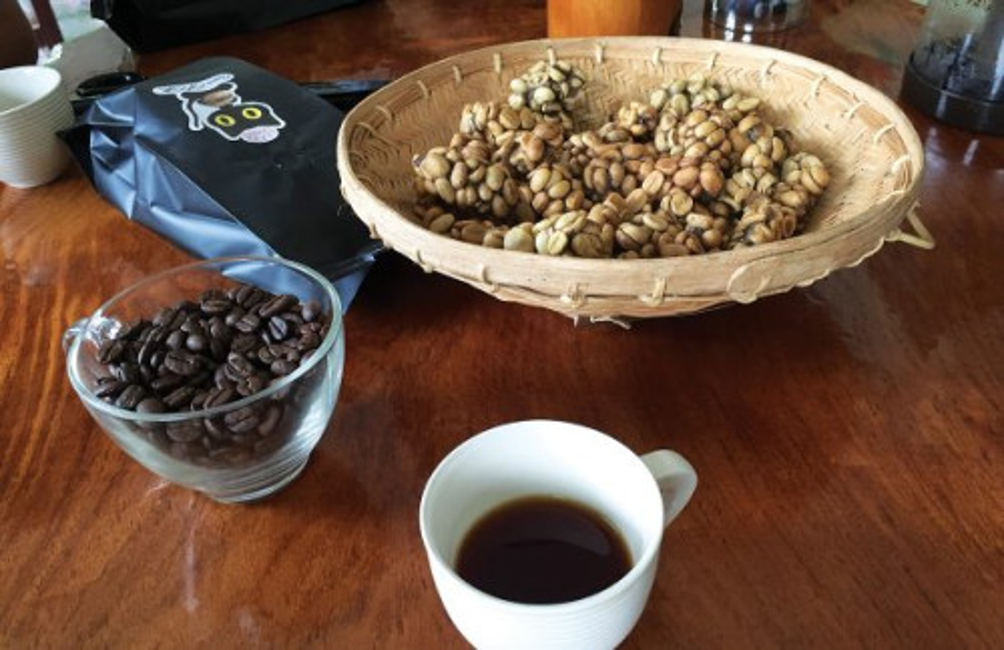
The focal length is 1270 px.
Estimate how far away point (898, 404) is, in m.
0.57
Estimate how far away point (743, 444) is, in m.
0.55
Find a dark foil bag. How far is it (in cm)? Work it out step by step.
Location: (227, 167)
Edges: (91, 107), (376, 243)
Span in the image = sqrt((376 - 91)**2 + (243 - 107)**2) = 316 px
True span ~ 16.6 cm
Distance from the camera = focal length * true span / span in the image = 1270 * 16.6 / 316 = 66.7 cm
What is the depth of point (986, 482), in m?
0.53
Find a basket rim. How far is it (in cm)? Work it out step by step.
Location: (663, 57)
Edges: (338, 141), (920, 153)
Span in the image = sqrt((920 - 338)**2 + (153 - 141)**2) = 582 px
True span ~ 29.6 cm
Distance from the camera = focal length * true span / span in the image = 1270 * 29.6 / 582 = 64.6 cm
